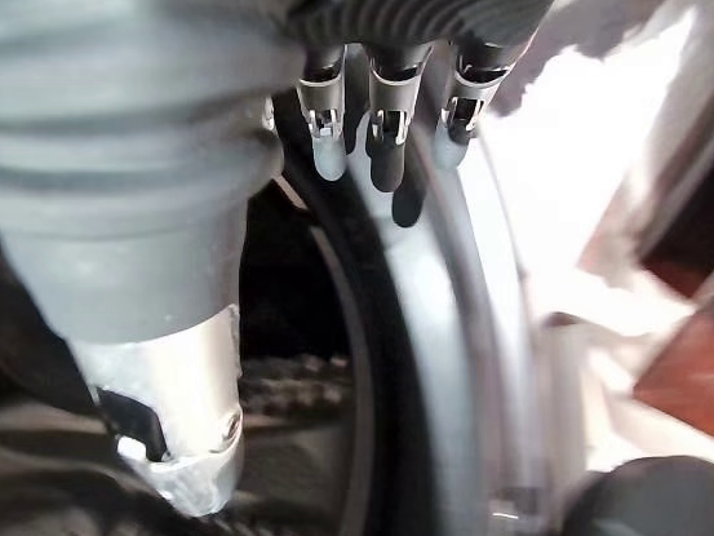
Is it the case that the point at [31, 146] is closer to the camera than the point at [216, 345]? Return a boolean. true
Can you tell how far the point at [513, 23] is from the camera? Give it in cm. 7.8
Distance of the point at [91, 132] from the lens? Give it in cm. 5.1
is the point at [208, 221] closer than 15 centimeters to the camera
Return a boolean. true
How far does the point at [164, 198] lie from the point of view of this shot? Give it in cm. 5.9
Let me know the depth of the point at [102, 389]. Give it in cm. 7.9
